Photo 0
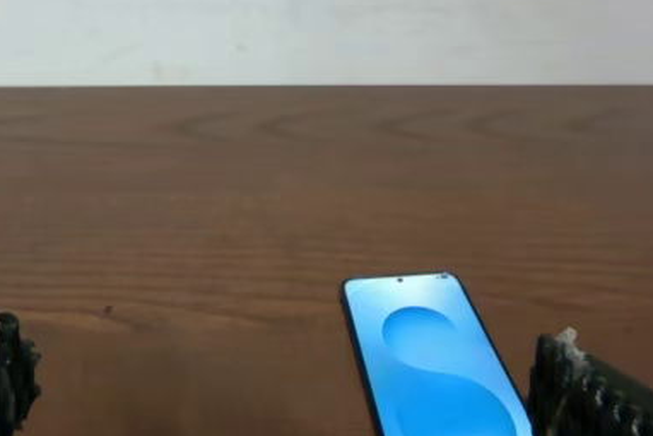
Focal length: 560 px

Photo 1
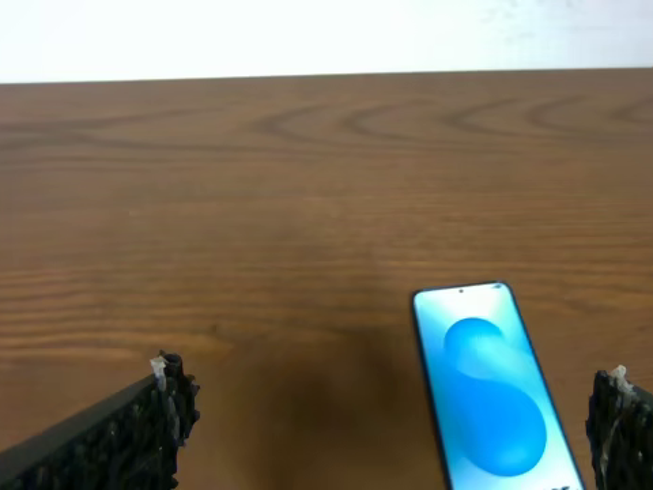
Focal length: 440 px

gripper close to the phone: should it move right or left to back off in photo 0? left
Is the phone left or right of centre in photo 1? right
